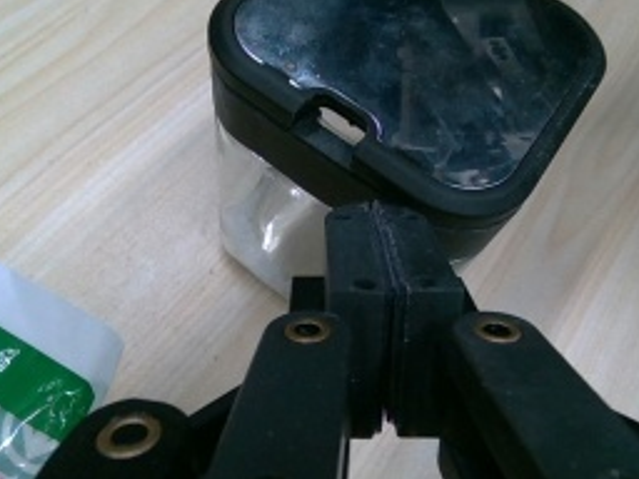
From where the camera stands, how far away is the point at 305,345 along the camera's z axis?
0.072 metres

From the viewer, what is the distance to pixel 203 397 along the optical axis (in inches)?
6.21

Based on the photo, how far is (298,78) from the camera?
0.339 ft

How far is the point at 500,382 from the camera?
2.44 inches

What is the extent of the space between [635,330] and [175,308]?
0.527ft

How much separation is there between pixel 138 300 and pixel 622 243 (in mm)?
181

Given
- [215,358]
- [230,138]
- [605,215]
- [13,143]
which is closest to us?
[230,138]

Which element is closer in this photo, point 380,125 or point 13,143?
point 380,125

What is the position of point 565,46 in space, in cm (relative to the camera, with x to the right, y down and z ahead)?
(5.5, -4.3, 12.0)

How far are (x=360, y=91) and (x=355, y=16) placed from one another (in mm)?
21

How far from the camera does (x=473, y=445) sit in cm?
7.0

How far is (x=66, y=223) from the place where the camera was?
6.99 inches

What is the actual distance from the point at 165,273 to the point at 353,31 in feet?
0.328

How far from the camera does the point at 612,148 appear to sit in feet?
0.761

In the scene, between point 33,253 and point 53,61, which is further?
point 53,61

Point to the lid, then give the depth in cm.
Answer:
(405,63), 11.0 cm

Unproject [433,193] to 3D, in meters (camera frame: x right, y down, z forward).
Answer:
(0.020, -0.008, 0.094)

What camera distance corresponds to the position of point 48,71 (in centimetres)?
20.5
